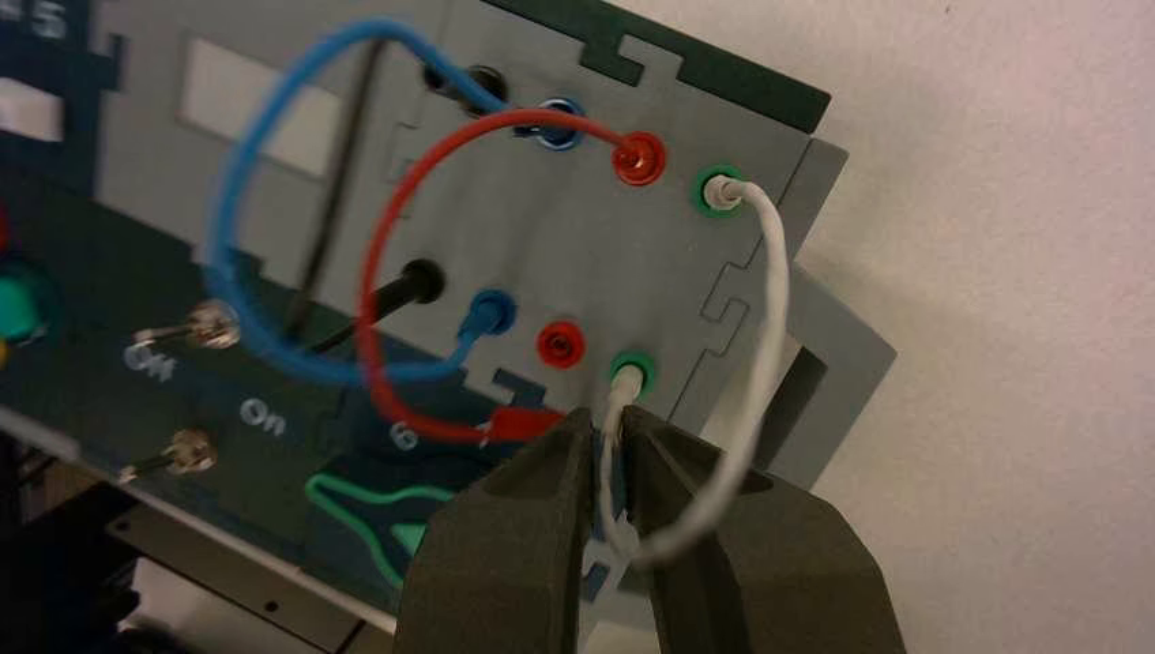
(1) I want to know how far the empty red socket @ <559, 345> is from the camera. In mm, please. Just the number.
Solution: 163
(2) Judging by the image, how wide do you think the empty red socket @ <559, 345> is in mm? Just the number.
Solution: 14
